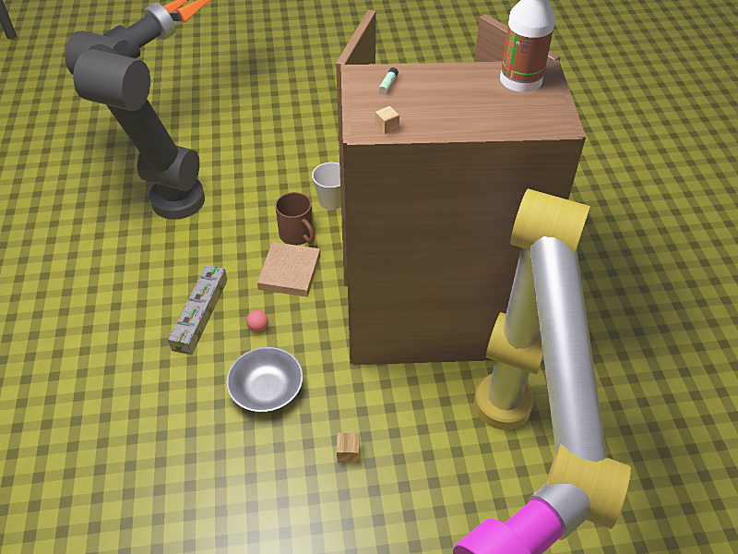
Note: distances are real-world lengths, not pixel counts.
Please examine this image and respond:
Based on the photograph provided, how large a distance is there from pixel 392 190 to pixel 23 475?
800 mm

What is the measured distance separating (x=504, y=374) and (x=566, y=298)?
0.324 m

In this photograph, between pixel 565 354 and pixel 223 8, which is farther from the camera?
pixel 223 8

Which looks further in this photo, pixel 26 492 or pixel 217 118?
pixel 217 118

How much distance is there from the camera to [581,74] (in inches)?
80.15

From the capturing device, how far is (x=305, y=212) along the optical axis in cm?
157.4

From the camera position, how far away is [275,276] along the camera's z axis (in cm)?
154.2

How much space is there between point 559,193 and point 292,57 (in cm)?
119.4

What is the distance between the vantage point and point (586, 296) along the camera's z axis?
5.051 feet

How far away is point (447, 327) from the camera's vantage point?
4.433 ft

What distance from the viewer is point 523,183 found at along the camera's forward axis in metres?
1.090

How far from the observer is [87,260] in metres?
1.600

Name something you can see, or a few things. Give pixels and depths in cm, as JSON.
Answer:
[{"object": "box", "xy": [197, 310], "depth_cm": 146.6}, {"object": "cube", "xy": [386, 119], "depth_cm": 102.0}]

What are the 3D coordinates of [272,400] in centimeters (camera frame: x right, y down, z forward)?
(-17.6, 22.5, 137.7)

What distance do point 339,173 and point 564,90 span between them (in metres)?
0.689

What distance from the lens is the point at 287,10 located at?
7.350 feet

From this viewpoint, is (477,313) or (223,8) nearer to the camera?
(477,313)

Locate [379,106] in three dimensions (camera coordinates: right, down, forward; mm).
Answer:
(15, -243, 1077)
